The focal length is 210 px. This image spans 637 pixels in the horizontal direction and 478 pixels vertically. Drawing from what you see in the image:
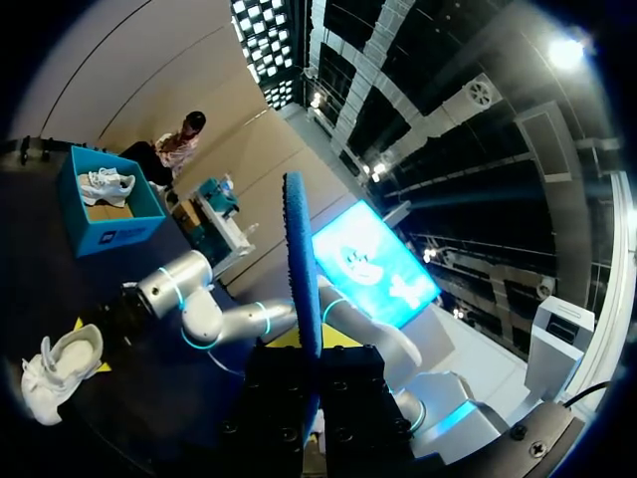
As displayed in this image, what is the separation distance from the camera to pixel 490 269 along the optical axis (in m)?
4.244

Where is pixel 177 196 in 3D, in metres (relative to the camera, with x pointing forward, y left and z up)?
(2.340, 1.872, 0.633)

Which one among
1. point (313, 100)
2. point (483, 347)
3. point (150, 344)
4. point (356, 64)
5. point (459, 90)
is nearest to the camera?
point (150, 344)

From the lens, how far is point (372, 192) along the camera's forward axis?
7.148 metres

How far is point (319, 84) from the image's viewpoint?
16.359 ft

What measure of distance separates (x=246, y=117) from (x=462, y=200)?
184.59 inches

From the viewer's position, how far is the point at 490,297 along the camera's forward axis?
15.652ft

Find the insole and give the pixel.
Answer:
(300, 261)

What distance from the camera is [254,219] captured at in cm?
227.7

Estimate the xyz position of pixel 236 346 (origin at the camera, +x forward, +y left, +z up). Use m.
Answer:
(0.760, 0.335, -0.426)

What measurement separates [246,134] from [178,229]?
1.964 meters

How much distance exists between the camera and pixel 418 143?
399.2 centimetres

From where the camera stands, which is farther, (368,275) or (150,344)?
(368,275)

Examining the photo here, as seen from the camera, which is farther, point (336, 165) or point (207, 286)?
point (336, 165)

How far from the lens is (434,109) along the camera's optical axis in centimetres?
288.2

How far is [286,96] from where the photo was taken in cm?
596.2

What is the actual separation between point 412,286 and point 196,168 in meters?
2.806

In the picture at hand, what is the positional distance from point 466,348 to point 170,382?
2803 millimetres
